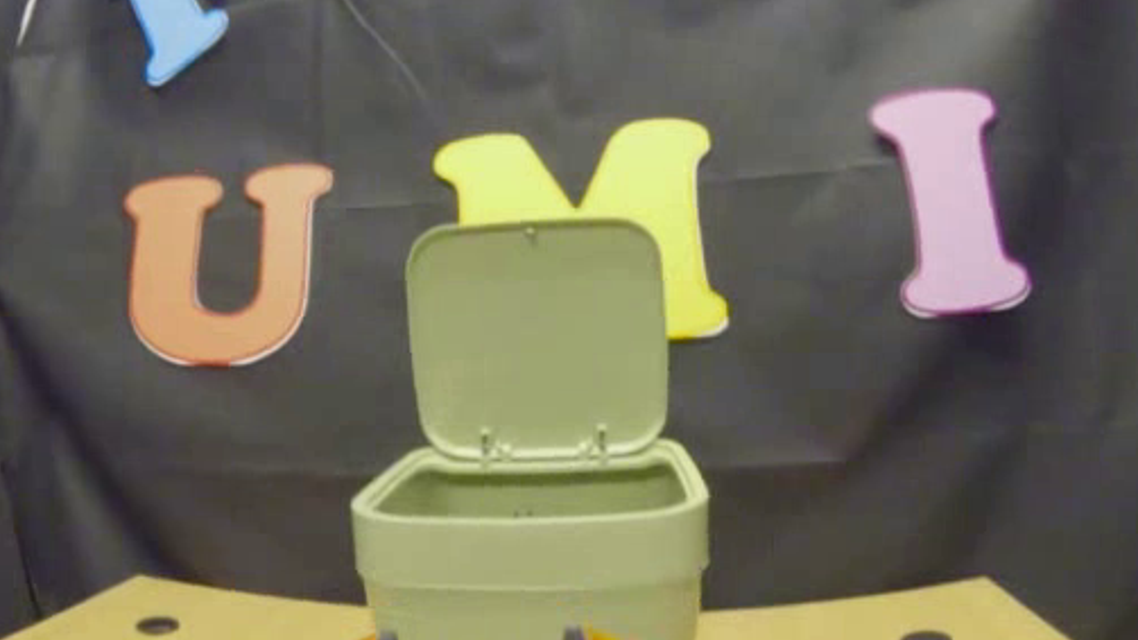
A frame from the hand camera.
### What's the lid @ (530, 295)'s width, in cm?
19.3

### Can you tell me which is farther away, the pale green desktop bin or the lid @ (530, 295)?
lid

